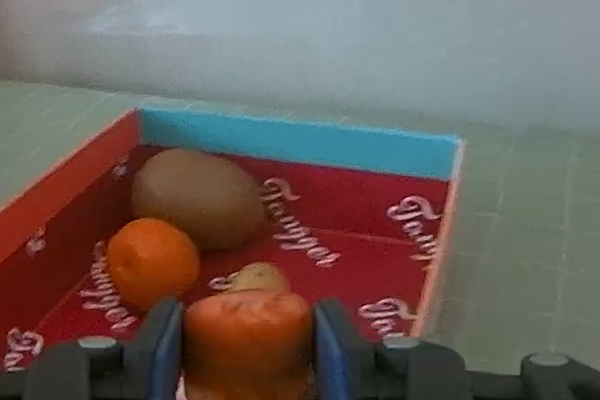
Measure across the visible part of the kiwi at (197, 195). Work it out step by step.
Actual size ≈ 6.2 cm
Endpoints: (142, 167), (262, 230)
Size in pixels = √((262 − 142)² + (230 − 167)²) = 136 px
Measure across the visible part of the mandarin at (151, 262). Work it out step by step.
Actual size ≈ 3.7 cm
Endpoints: (112, 283), (192, 241)
Size in pixels = √((192 − 112)² + (283 − 241)²) = 90 px
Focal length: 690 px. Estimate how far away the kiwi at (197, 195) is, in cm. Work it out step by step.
Distance = focal length × actual size / size in pixels = 690 × 6.2 / 136 = 31.5 cm
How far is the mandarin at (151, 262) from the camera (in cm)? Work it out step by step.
Distance = focal length × actual size / size in pixels = 690 × 3.7 / 90 = 28.4 cm
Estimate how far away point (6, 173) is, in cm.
41.9
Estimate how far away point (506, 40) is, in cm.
41.8
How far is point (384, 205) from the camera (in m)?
0.314
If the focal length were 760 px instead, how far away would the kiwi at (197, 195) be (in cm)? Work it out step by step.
Distance = focal length × actual size / size in pixels = 760 × 6.2 / 136 = 34.6 cm
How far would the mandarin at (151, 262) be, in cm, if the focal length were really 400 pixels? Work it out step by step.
Distance = focal length × actual size / size in pixels = 400 × 3.7 / 90 = 16.4 cm
